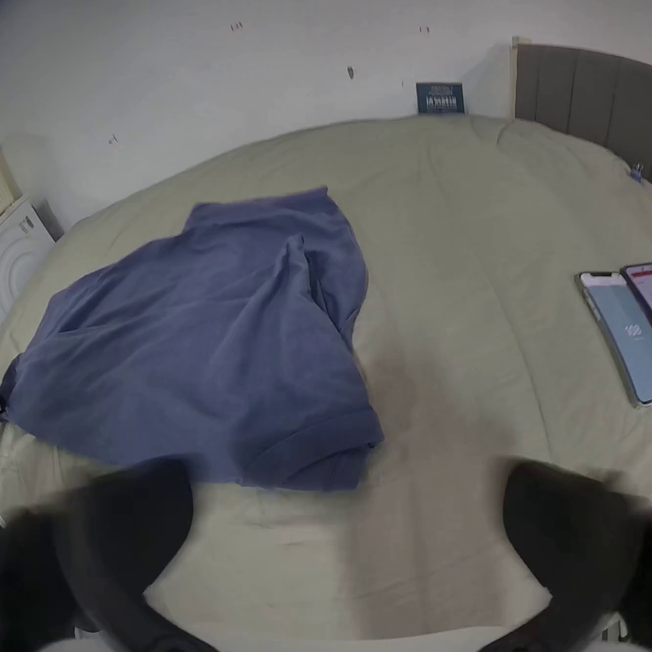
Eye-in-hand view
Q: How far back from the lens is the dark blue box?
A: 72.9 cm.
